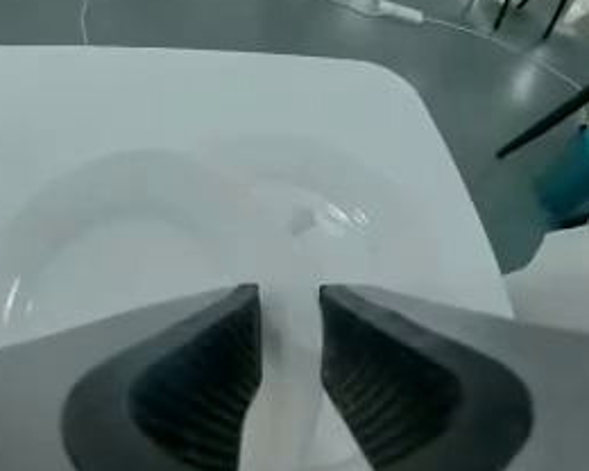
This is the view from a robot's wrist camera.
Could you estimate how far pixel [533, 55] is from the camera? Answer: 1514 millimetres.
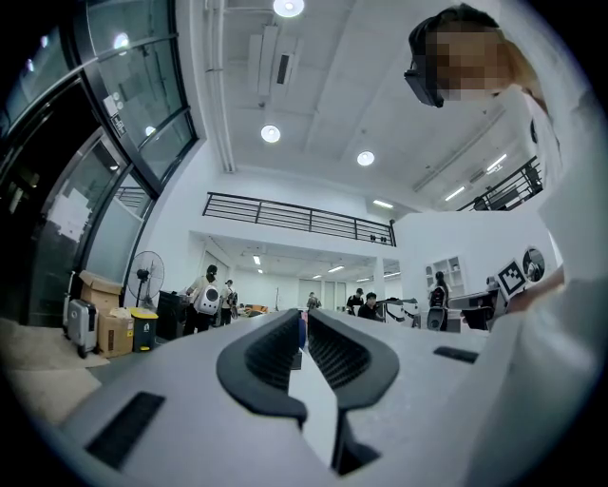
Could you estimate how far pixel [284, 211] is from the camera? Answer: 4002 millimetres.
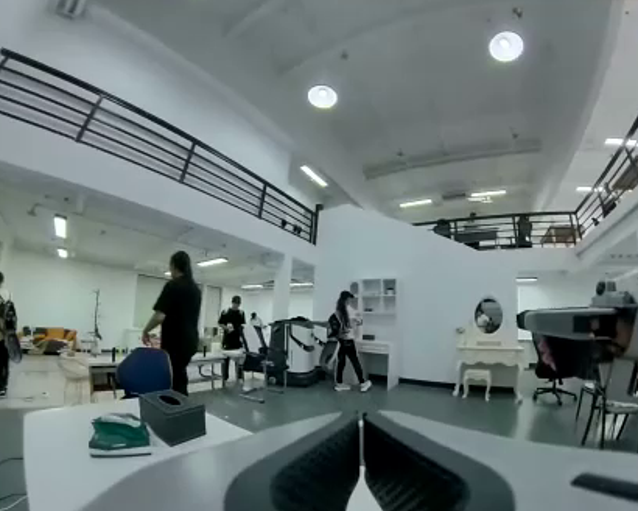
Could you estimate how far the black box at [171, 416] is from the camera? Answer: 486 millimetres.
